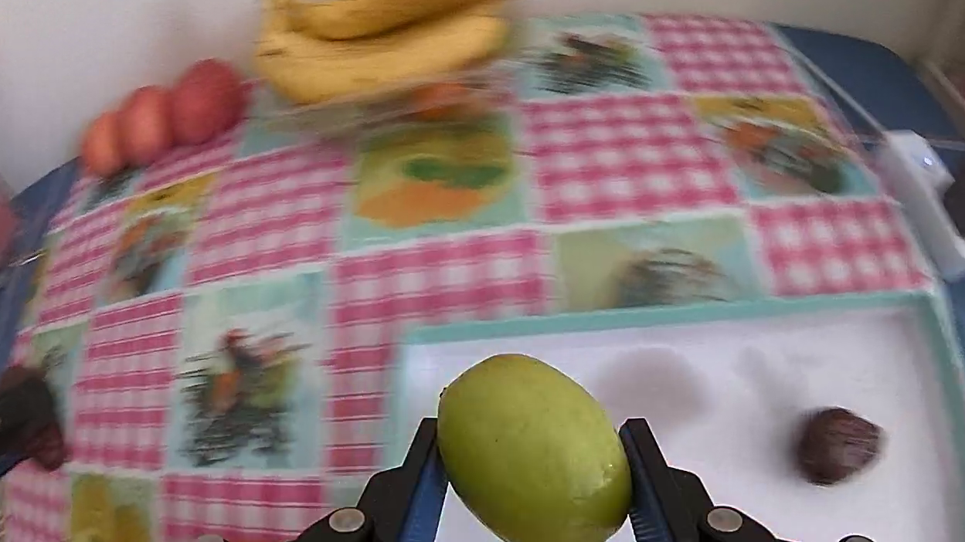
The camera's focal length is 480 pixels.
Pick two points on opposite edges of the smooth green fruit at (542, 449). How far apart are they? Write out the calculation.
Actual size ≈ 3.7 cm
Edge pixels: (470, 509), (598, 403)
Size in the image = √((598 - 470)² + (509 - 403)²) = 166 px
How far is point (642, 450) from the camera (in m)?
0.099
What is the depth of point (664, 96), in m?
0.311
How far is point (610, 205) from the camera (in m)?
0.256
